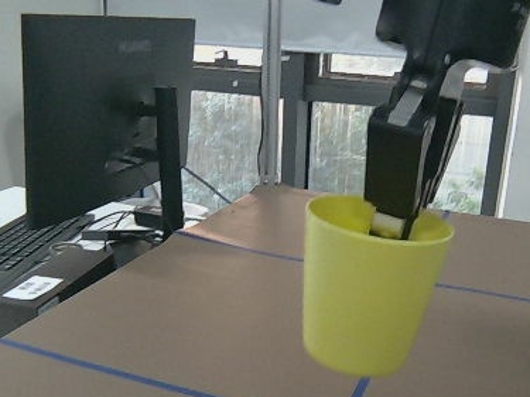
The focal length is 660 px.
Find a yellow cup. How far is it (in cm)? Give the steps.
Position in the image: (369, 286)
Endpoints: (304, 275), (427, 301)
Size in the image = sqrt((427 - 304)**2 + (301 - 275)**2) = 126 px
Real size ~ 7.0 cm
Distance = focal length * real size / size in the image = 660 * 7.0 / 126 = 36.7 cm
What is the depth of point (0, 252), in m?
1.18
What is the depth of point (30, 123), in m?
0.92
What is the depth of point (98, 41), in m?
1.02
